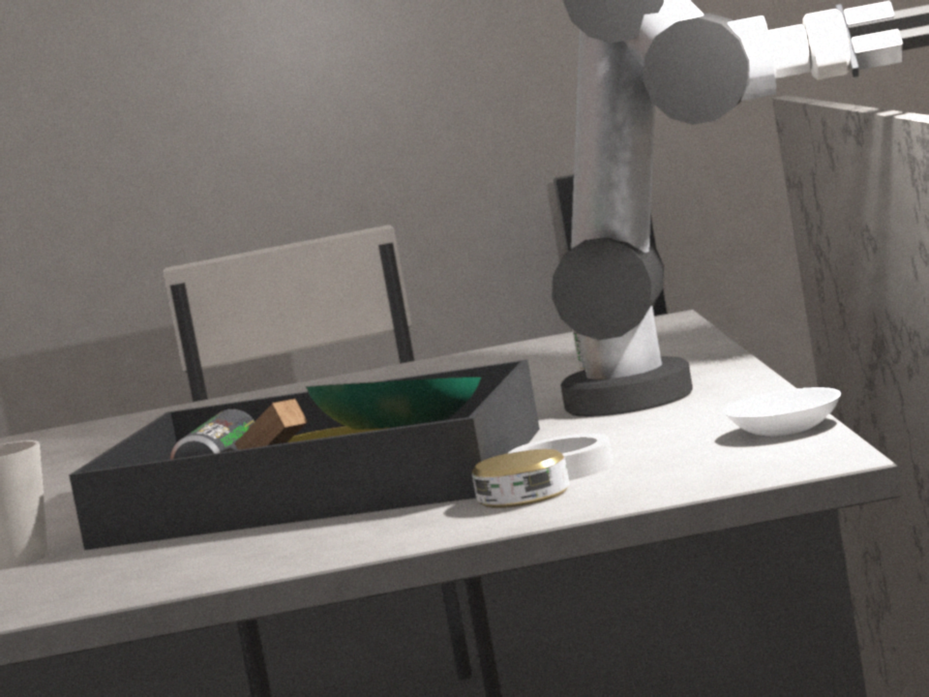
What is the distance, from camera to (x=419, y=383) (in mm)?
2271

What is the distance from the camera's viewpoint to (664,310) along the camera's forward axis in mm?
5332

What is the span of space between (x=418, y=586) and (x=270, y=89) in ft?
11.355

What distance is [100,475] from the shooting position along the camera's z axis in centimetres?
225.5

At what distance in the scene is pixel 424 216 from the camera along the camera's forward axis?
5.445 metres

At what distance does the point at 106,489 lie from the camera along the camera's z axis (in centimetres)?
225.6

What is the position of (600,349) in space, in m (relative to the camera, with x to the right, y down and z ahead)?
(0.143, 0.002, 2.497)

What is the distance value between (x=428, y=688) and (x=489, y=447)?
2.203 m

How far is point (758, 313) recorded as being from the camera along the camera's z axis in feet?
18.364

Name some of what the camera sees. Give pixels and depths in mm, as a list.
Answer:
- block [274, 426]: 2271 mm
- bowl [783, 410]: 2284 mm

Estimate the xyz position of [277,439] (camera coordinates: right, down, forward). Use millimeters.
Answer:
(-181, 88, 2283)

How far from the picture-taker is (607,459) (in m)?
2.214

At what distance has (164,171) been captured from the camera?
534.1 centimetres

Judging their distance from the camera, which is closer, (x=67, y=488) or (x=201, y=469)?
(x=201, y=469)

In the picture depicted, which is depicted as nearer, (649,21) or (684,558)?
(649,21)

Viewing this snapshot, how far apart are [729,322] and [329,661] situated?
1.450m

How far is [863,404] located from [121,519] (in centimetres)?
102.7

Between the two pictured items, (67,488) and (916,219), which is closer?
(916,219)
